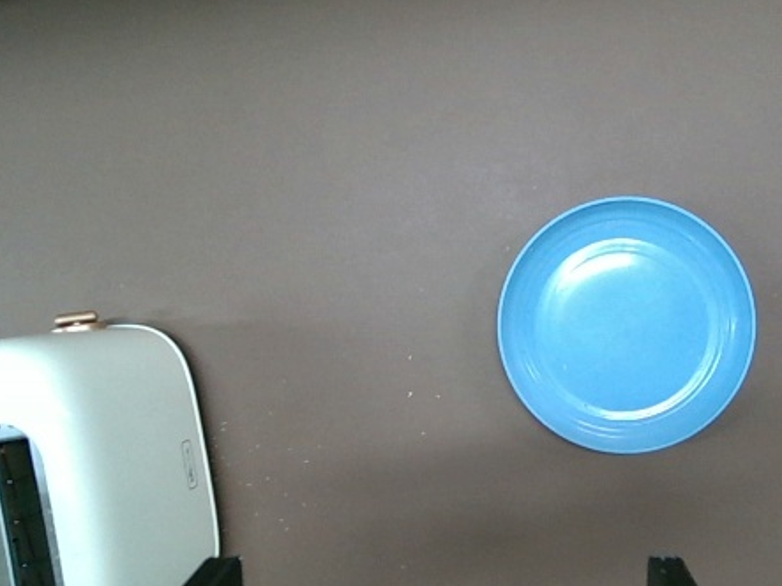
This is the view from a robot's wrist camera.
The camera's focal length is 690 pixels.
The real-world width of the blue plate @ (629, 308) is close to 20 centimeters.
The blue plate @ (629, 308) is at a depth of 54 centimeters.
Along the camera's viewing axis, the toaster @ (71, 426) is 42 centimeters out.
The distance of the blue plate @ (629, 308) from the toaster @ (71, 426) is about 40 centimeters.
